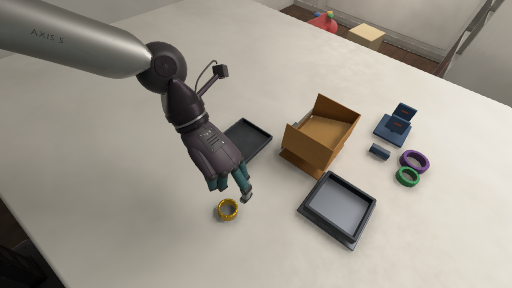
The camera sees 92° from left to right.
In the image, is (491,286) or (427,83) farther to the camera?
(427,83)

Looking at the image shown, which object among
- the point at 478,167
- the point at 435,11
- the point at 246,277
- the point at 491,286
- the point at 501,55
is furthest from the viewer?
the point at 435,11

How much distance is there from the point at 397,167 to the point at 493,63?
0.960 metres

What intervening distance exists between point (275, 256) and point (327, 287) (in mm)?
126

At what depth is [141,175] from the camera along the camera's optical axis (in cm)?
67.4

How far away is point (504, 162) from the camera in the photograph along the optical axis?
2.729ft

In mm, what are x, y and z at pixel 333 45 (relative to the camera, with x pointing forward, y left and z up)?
(1246, -388, 494)

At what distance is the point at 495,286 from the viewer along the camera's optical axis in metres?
0.573

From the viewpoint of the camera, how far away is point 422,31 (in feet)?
9.223

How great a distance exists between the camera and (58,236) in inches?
21.89

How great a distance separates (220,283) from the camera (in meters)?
0.526

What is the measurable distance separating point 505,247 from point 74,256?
3.393 ft

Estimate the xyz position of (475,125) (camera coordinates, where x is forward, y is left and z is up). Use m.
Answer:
(0.943, -0.833, 0.070)

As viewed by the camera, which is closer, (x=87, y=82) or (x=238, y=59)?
(x=87, y=82)

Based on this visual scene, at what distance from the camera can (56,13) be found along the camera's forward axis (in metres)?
0.288

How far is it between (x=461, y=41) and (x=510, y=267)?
181.1cm

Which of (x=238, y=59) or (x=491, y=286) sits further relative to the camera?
(x=238, y=59)

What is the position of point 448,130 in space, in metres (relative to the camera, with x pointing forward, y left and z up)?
(0.910, -0.705, 0.049)

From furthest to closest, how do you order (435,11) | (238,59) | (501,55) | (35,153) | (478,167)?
(435,11)
(501,55)
(238,59)
(478,167)
(35,153)

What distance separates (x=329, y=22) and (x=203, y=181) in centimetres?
289.8

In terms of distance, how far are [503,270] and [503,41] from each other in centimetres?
109.7

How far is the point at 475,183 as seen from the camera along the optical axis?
76.3 centimetres

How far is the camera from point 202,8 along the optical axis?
4.533 feet
